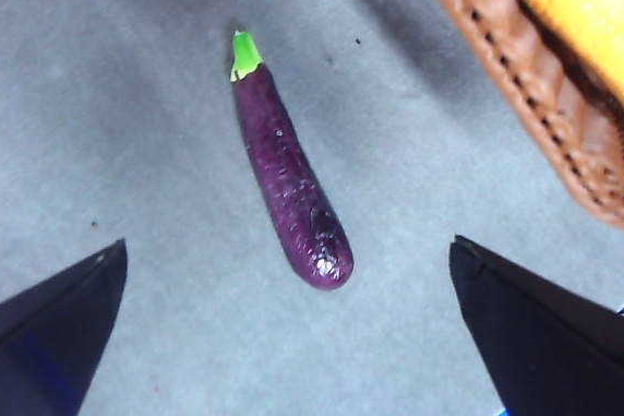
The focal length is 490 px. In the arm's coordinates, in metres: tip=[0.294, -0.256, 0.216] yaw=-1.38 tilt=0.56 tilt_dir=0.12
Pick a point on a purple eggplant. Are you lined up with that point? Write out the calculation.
Purple eggplant: at (291, 178)
Going straight down, the gripper lands at: (279, 255)
Offset right in the image: about 0.007 m
Offset up in the image: about 0.048 m
Image right, in the arm's axes = (cos(yaw), sin(yaw)) = (cos(-1.38), sin(-1.38)) = (0.190, -0.982)
Image up, in the arm's axes = (-sin(yaw), cos(yaw)) = (0.982, 0.190)
Move = offset right * image right + offset up * image up = 0.007 * (0.190, -0.982) + 0.048 * (0.982, 0.190) = (0.048, 0.002) m
Target = tip + move = (0.294, -0.256) + (0.048, 0.002) = (0.342, -0.254) m
Distance to move = sqrt(0.048^2 + 0.002^2) = 0.048 m
Lined up (within 0.02 m)? 0.048 >= 0.02, so no
